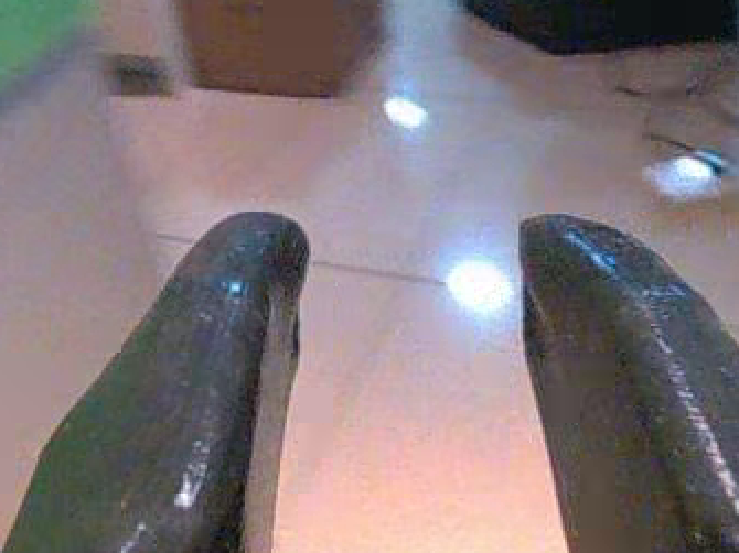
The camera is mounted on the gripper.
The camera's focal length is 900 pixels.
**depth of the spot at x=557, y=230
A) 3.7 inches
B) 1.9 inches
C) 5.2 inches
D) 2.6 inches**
A) 3.7 inches

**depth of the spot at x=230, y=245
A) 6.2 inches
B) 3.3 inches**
B) 3.3 inches

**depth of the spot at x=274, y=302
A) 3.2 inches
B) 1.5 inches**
A) 3.2 inches

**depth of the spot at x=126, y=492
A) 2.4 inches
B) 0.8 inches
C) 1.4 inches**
A) 2.4 inches

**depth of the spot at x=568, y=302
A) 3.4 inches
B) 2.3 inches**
A) 3.4 inches

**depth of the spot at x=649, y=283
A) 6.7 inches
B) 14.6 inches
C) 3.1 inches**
C) 3.1 inches

